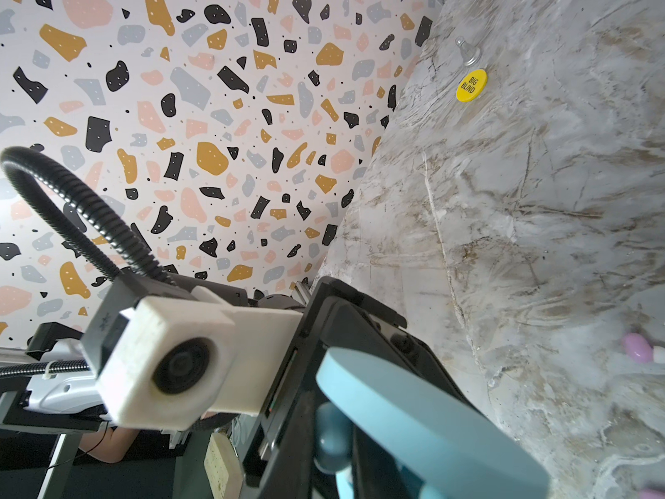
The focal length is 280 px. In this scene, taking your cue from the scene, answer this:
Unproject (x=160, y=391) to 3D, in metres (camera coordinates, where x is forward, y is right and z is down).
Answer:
(0.087, -0.053, 0.041)

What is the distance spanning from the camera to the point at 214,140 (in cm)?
56.9

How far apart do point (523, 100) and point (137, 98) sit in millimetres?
624

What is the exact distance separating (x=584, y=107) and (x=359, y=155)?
0.45m

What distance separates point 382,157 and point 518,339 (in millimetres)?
421

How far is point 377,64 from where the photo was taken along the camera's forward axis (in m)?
0.64

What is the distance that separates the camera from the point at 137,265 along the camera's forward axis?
0.414ft

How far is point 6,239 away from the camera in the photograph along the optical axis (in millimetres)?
491

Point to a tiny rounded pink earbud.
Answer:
[639, 347]

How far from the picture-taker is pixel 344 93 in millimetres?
635

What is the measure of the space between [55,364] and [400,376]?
358 mm

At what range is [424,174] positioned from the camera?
19.17 inches

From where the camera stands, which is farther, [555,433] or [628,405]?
[555,433]

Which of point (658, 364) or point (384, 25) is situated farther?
point (384, 25)

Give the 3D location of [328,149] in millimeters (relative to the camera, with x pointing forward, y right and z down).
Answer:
(666, -11, -223)

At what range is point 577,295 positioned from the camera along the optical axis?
0.890 ft

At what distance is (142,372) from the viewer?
80 mm
